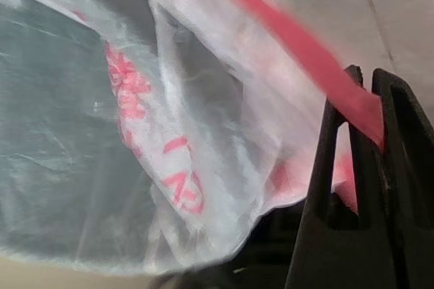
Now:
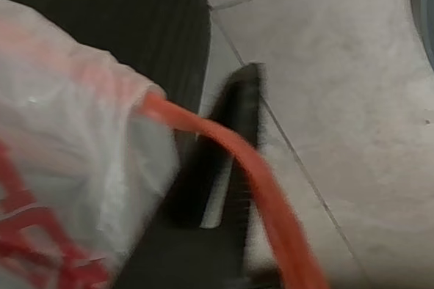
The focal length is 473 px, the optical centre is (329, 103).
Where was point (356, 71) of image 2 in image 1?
out of view
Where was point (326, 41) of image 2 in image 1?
out of view
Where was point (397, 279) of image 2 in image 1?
out of view
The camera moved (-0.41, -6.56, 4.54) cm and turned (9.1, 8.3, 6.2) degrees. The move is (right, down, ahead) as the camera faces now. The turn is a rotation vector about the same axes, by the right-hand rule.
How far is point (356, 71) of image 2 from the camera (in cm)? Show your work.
Same point in image 1: out of view, so can't triangulate
Depth ~ 32.1 cm
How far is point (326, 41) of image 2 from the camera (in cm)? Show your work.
Same point in image 1: out of view, so can't triangulate
Depth ~ 30.5 cm
